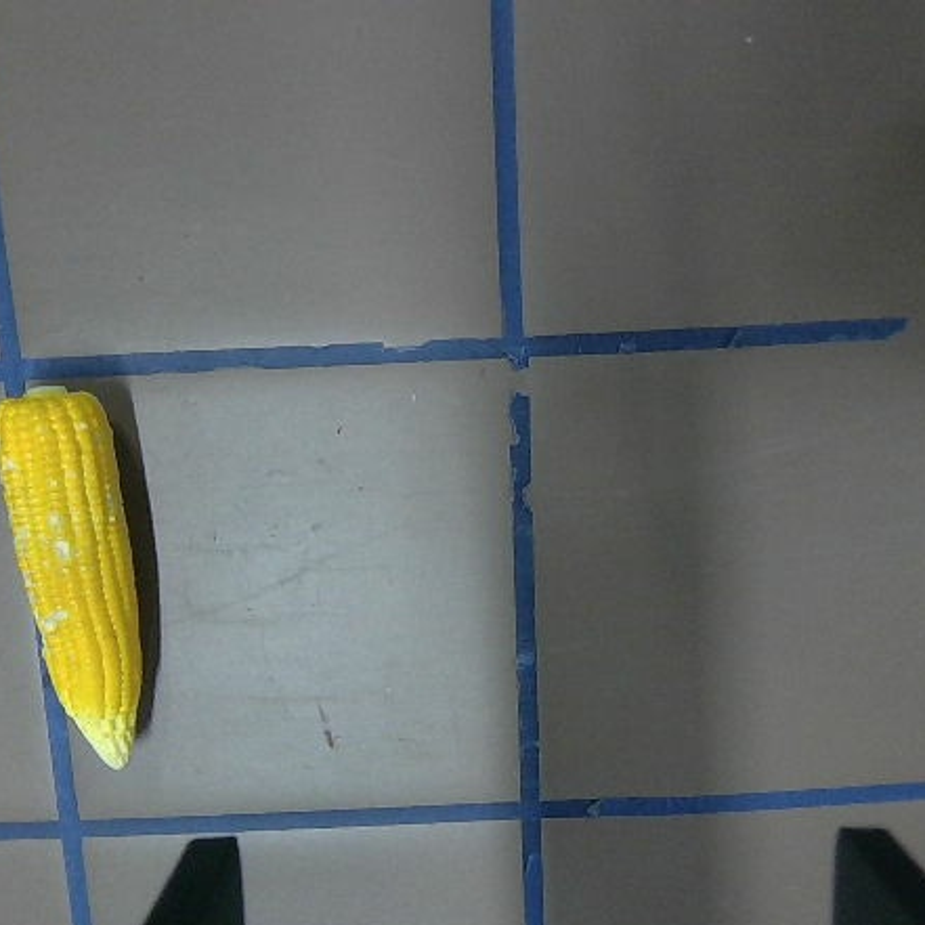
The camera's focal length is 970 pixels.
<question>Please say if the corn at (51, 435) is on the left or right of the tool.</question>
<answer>Left.</answer>
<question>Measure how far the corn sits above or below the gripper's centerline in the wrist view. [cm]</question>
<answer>Up 6 cm.</answer>
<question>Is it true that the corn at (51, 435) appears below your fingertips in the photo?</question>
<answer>No.</answer>
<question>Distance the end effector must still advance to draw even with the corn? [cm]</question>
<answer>27 cm.</answer>
